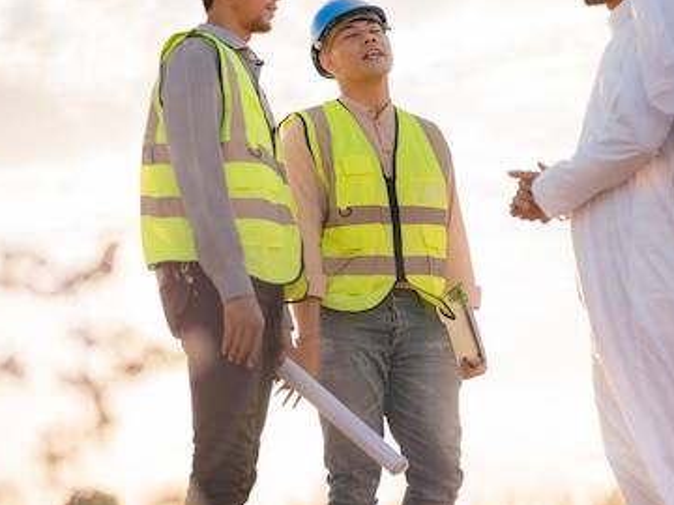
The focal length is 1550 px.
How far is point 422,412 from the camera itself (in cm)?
610

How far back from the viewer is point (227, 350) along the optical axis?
191 inches

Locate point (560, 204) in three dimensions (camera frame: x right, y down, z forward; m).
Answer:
(0.83, -0.18, 5.70)

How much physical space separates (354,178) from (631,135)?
4.17 feet

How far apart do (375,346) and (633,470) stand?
45.0 inches

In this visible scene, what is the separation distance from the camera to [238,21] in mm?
5422

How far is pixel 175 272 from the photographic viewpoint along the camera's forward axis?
4945 mm

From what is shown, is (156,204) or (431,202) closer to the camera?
(156,204)

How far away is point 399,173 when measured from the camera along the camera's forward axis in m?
6.33

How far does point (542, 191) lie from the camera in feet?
18.9

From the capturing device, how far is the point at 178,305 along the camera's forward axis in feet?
16.1

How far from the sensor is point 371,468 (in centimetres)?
594

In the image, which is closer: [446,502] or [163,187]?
[163,187]

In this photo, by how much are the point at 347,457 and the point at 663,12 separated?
2.04 meters

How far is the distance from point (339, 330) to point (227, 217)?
52.3 inches

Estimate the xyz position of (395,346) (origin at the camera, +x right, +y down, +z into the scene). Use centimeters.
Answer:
(23, 37, 613)

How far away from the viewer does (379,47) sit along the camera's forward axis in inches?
254

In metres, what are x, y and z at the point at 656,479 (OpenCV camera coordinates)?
(1.09, 0.78, 5.30)

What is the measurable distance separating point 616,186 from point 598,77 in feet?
1.52

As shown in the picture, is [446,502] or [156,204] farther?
[446,502]

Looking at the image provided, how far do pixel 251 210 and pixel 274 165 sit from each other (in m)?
0.25
